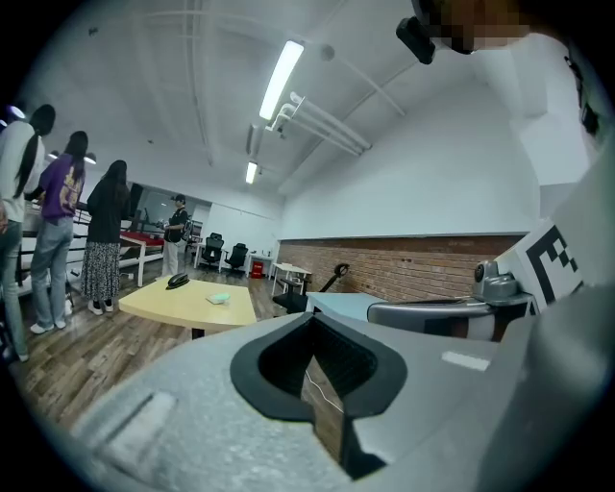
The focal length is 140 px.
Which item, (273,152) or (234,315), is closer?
(234,315)

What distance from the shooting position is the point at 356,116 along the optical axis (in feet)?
5.596

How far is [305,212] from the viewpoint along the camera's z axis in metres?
3.461

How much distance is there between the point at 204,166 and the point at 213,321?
18.358 feet

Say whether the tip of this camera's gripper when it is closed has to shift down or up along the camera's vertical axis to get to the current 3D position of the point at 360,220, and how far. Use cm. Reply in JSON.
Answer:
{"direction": "up", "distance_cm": 32.9}

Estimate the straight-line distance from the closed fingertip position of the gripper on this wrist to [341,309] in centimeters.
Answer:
92.4

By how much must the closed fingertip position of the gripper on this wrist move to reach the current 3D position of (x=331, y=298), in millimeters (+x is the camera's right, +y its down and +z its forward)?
(166, 425, 1059)

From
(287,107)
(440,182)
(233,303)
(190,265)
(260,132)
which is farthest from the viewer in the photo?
(190,265)

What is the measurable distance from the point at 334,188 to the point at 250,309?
2362 millimetres

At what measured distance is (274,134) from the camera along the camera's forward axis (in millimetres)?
2140

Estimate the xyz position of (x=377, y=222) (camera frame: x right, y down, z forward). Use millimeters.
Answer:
(768, -222, 1577)

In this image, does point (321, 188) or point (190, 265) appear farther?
point (190, 265)

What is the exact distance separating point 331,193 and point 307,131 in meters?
1.243

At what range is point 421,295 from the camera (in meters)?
1.080

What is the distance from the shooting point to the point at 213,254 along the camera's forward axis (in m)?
3.755

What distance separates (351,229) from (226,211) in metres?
4.391

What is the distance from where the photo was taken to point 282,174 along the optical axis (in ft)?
12.587

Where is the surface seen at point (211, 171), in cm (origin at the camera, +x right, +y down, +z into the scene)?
(-338.7, -242.0, 414.9)

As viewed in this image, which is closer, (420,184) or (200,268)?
(420,184)

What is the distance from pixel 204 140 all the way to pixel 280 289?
4445 millimetres

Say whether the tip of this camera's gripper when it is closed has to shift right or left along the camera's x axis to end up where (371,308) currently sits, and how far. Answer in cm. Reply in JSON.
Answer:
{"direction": "right", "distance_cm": 4.4}

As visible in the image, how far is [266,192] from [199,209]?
118.25 inches

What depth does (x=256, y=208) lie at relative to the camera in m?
4.973

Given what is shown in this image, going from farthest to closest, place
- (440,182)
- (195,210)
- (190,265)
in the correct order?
(195,210)
(190,265)
(440,182)

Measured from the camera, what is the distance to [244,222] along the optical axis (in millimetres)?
4825

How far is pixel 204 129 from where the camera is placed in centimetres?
241.5

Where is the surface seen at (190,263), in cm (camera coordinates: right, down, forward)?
(-383.8, 71.1, 386.2)
